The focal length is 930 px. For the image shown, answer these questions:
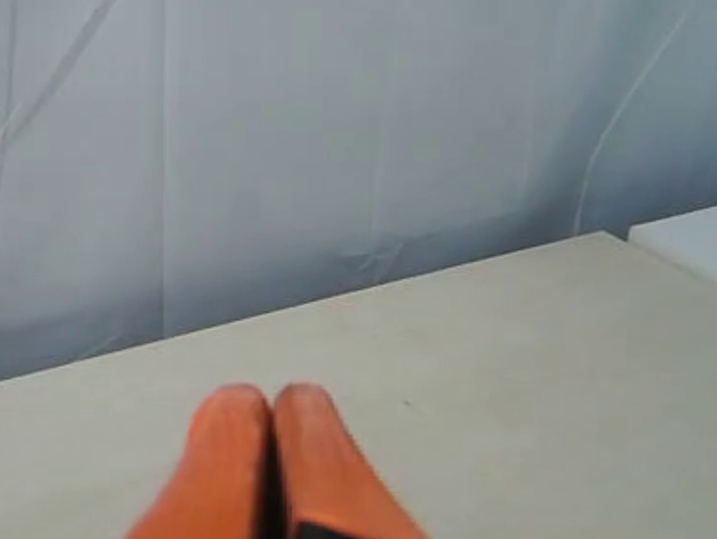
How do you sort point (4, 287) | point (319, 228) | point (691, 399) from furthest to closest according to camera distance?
point (319, 228)
point (691, 399)
point (4, 287)

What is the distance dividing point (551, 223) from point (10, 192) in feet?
2.312

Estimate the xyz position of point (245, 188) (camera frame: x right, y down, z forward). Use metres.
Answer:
(-0.113, -0.081, 0.928)

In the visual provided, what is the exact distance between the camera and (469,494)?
0.745 m

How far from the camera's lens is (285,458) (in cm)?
9.8

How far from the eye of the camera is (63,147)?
2.597 ft

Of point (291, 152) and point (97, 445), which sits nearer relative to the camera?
point (97, 445)

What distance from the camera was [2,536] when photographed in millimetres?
643

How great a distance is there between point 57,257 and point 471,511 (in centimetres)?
42.1

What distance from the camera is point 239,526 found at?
84 mm

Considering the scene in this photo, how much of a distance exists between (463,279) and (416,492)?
36.3cm

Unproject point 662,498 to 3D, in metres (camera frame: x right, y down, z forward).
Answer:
(0.233, 0.175, 0.773)

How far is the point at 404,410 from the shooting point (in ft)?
2.719

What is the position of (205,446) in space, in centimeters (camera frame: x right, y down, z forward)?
(-1.6, 1.9, 9.8)

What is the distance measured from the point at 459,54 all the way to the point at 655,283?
1.128 ft

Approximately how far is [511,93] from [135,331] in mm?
496

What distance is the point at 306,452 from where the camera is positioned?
0.322ft

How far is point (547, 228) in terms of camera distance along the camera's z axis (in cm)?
122.9

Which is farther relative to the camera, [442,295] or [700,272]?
[700,272]

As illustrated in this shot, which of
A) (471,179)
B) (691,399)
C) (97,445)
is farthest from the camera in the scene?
(471,179)

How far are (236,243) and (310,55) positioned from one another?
207mm

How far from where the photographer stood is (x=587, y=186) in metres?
1.230

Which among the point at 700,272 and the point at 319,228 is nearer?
the point at 319,228
